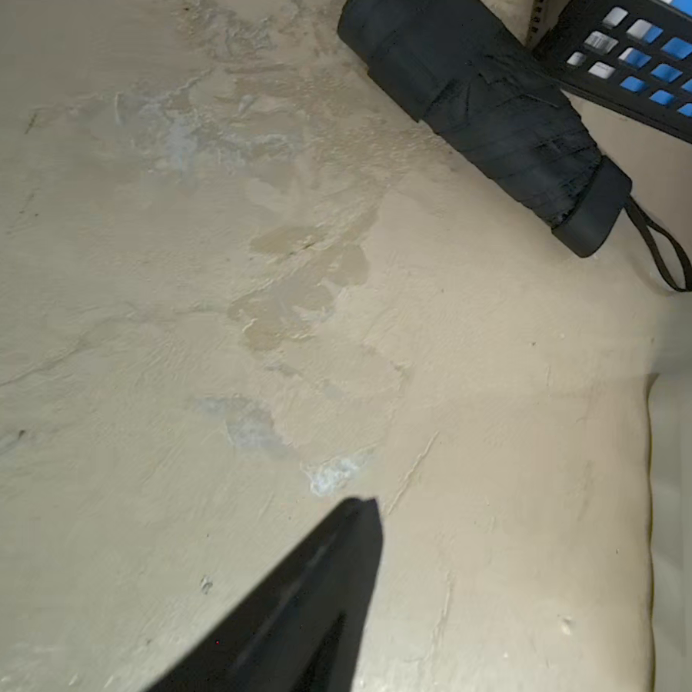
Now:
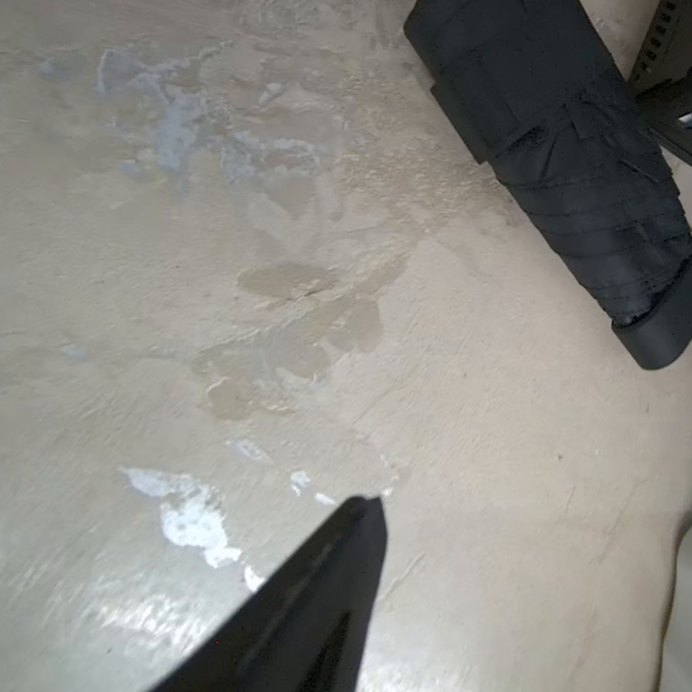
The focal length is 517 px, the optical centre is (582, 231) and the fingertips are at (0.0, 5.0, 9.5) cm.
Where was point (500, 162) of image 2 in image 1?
[431, 115]
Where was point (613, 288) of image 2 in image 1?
[541, 195]
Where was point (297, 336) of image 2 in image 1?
[303, 280]
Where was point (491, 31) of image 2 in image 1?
[402, 16]
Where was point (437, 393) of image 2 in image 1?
[422, 308]
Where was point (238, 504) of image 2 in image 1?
[283, 413]
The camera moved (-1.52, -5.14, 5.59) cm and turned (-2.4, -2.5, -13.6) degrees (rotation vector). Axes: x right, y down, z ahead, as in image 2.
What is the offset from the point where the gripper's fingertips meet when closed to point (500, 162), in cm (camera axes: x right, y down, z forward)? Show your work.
Match in image 1: (431, 115)
Lens distortion: small
Corrected for the turn = (431, 115) rotated by (2.4, 2.5, 13.6) degrees = (487, 64)
Disparity in y = 64 - 162 = -98 px
Pixels from centre = 64 - 231 = -167 px
Depth = (focal length · move down - pixels from centre · move ahead) / disparity = (517 · (-5.14) - (-167) · 5.59) / (-98) = (-2657.38 - (-933.53)) / (-98) = -1723.85 / (-98) = 17.6 cm
Right of the camera ≈ -2.8 cm
Down from the camera ≈ -2.2 cm
Offset = (right, down, depth) - fingertips = (-2.8, -2.2, 17.6) - (0.0, 5.0, 9.5) = (-2.8, -7.2, 8.1) cm
If I closed now, would that point be between the fingertips? no
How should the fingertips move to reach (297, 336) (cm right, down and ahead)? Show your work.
Match in image 1: (303, 280)
Lens distortion: small
Corrected for the turn = (303, 280) rotated by (2.4, 2.5, 13.6) degrees = (330, 195)
Disparity in y = 195 - 336 = -141 px
Pixels from centre = 195 - 231 = -36 px
Depth = (focal length · move down - pixels from centre · move ahead) / disparity = (517 · (-5.14) - (-36) · 5.59) / (-141) = (-2657.38 - (-201.24)) / (-141) = -2456.14 / (-141) = 17.4 cm
Right of the camera ≈ -9.6 cm
Down from the camera ≈ 3.3 cm
Offset = (right, down, depth) - fingertips = (-9.6, 3.3, 17.4) - (0.0, 5.0, 9.5) = (-9.6, -1.7, 7.9) cm
If I closed now, would that point be between the fingertips? no
